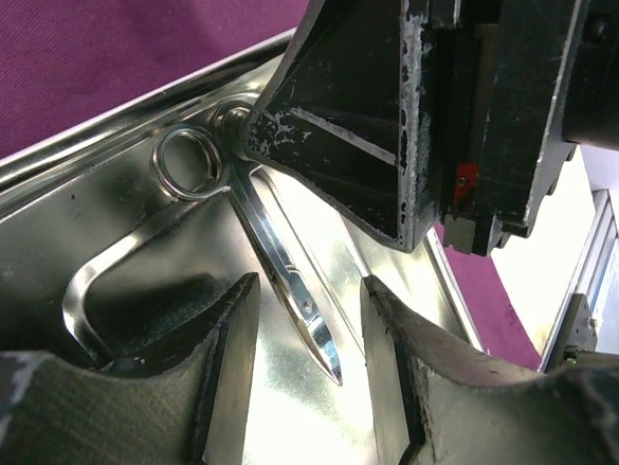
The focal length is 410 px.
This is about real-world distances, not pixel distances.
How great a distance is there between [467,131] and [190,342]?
7.3 centimetres

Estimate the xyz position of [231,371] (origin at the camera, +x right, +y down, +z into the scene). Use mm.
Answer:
(-19, 33, 99)

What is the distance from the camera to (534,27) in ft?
0.197

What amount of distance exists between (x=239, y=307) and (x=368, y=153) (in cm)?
5.5

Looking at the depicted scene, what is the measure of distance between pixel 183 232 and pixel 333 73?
81mm

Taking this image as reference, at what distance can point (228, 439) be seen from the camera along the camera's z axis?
0.097 m

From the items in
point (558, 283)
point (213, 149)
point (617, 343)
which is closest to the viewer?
point (213, 149)

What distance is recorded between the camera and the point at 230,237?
0.166 meters

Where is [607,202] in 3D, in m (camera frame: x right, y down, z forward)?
(0.422, -0.042, 0.580)

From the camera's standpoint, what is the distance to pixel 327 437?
19.3 centimetres

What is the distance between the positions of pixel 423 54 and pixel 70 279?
4.64 inches

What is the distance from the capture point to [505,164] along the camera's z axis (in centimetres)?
7.4

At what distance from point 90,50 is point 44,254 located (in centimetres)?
6.7

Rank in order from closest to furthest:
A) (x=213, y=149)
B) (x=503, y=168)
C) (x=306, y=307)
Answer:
(x=503, y=168) → (x=213, y=149) → (x=306, y=307)

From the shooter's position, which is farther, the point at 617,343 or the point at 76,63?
the point at 617,343

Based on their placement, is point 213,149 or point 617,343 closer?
point 213,149

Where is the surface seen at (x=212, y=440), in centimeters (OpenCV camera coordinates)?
(-1.9, 4.1, 8.2)

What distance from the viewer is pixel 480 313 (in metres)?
0.297

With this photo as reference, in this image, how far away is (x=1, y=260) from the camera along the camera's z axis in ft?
0.378

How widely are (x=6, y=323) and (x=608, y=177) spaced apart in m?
0.691

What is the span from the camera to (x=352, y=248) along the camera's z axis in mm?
211

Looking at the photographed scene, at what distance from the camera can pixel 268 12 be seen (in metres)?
0.185
